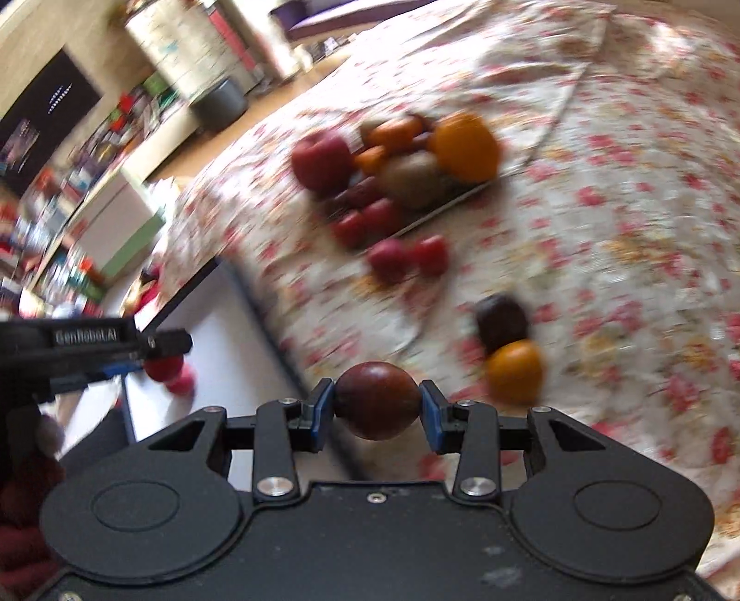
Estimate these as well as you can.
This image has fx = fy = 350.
What's the grasp width for the red fruit at pixel (x=430, y=253)?
28 mm.
Camera distance of the red fruit at pixel (x=430, y=253)?
260 mm.
hey which is further back, the floral cloth or the small orange at pixel (x=466, y=149)
The small orange.
I want to know how far the floral cloth at pixel (x=607, y=222) is from the dark fruit at pixel (x=376, y=397).
236 mm.
Estimate the distance from the camera to the dark fruit at pixel (x=376, y=397).
120 mm.
